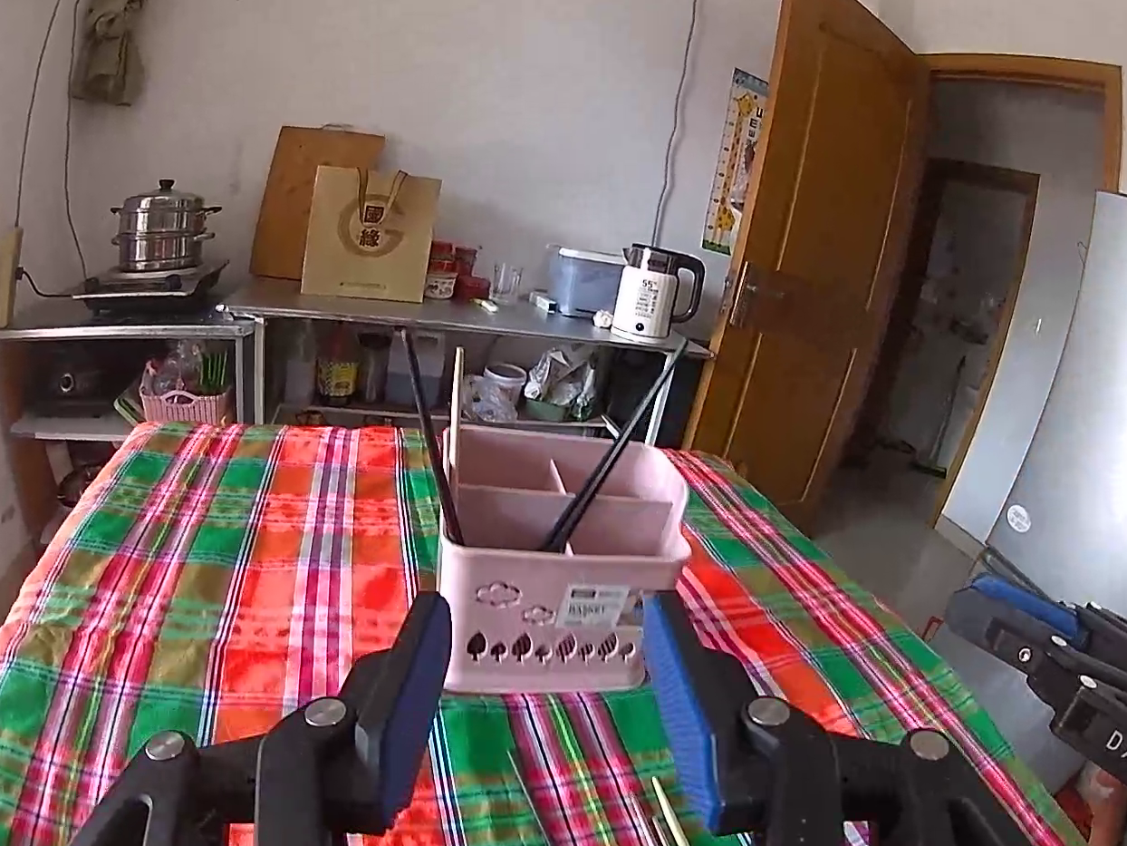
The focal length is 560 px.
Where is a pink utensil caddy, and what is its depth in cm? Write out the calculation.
Pixel: (540, 621)
Edges: (439, 557), (682, 568)
Size in the image = sqrt((682 - 439)**2 + (568 - 557)**2) = 243 px
True size ~ 13.9 cm
Depth = focal length * true size / size in the image = 560 * 13.9 / 243 = 32.0 cm
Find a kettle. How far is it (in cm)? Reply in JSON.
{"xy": [646, 302], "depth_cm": 130.4}
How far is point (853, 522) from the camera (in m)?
2.354
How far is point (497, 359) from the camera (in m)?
1.690
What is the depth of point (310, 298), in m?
1.172
